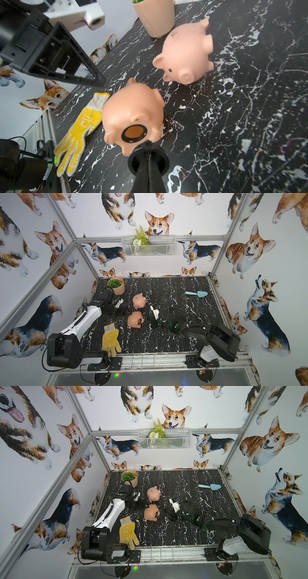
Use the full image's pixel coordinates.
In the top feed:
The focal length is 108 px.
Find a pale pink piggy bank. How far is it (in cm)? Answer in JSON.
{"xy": [187, 55], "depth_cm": 18.7}
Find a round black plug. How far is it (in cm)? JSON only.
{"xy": [132, 161], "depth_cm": 8.8}
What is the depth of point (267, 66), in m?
0.207
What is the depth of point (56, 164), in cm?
28.5
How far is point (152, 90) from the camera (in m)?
0.191
